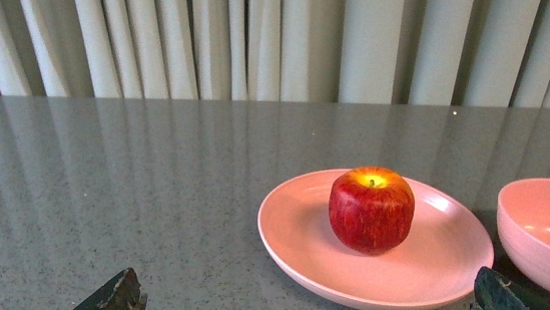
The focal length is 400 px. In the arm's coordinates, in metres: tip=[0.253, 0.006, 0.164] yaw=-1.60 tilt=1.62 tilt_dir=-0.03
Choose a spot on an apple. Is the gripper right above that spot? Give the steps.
Apple: at (373, 210)
Spot straight below the gripper: below the image
Error right in the image ≈ 0.079 m
Error up in the image ≈ 0.188 m
Image right, in the arm's axes = (cos(yaw), sin(yaw)) = (cos(-1.60), sin(-1.60)) = (-0.029, -1.000)
Image up, in the arm's axes = (-sin(yaw), cos(yaw)) = (1.000, -0.029)
Move = error right × image right + error up × image up = 0.079 × (-0.029, -1.000) + 0.188 × (1.000, -0.029) = (0.186, -0.084) m
Target = tip + move = (0.253, 0.006) + (0.186, -0.084) = (0.439, -0.078) m
Length of the move = √(0.186² + (-0.084)²) = 0.204 m
Lined up (within 0.02 m)? 0.204 ≥ 0.02, so no
